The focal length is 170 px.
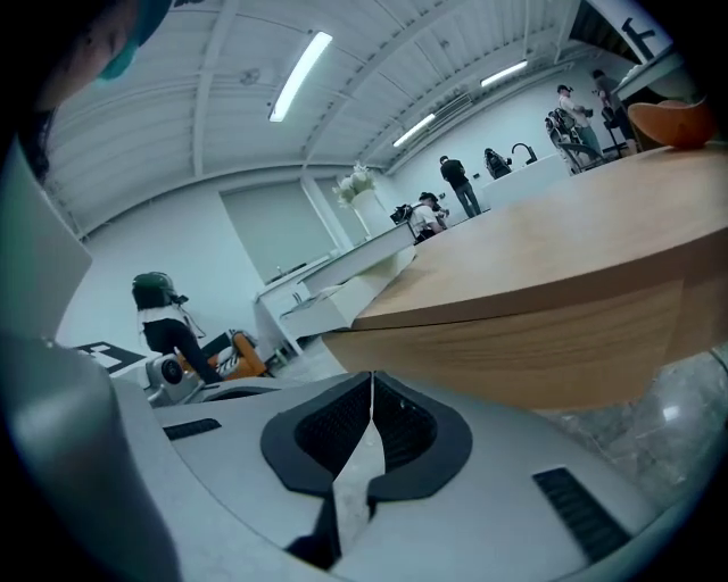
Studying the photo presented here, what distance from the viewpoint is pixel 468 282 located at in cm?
11.3

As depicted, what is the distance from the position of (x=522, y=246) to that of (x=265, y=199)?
3325 mm

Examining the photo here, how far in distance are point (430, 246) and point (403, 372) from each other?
0.30m

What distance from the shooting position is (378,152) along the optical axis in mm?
3574

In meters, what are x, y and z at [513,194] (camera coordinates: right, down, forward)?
(1.113, -0.743, 1.029)

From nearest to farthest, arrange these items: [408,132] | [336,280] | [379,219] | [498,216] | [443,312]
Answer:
1. [443,312]
2. [336,280]
3. [498,216]
4. [379,219]
5. [408,132]

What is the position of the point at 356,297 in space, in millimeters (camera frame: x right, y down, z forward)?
(-18, 9, 193)

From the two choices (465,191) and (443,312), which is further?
(465,191)

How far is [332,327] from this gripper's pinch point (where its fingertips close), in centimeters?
9.3

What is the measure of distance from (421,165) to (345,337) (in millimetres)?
5228

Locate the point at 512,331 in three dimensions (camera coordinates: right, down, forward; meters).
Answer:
(0.076, 0.023, 0.077)

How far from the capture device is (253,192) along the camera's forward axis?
228.1 centimetres

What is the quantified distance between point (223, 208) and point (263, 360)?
212.4 cm

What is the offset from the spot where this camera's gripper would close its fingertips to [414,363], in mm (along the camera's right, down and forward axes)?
(46, 16, 44)

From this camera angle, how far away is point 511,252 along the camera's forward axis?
11.2 centimetres

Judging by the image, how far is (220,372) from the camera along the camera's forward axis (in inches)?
41.94

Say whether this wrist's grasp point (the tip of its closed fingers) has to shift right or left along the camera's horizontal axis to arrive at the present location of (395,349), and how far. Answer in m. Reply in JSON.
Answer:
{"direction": "right", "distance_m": 0.029}

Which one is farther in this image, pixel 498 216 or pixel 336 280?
pixel 498 216

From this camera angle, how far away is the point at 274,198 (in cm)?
253.5

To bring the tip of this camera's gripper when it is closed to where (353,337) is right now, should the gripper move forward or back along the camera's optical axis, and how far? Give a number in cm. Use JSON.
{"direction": "forward", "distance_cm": 10.0}

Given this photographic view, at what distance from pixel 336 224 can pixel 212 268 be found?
2.20 meters

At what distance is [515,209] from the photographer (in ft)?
0.79

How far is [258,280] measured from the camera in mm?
2015

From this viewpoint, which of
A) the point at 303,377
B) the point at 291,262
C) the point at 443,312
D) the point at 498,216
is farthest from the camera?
the point at 291,262

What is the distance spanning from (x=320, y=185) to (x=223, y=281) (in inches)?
103.78

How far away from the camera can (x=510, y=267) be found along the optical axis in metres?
0.10
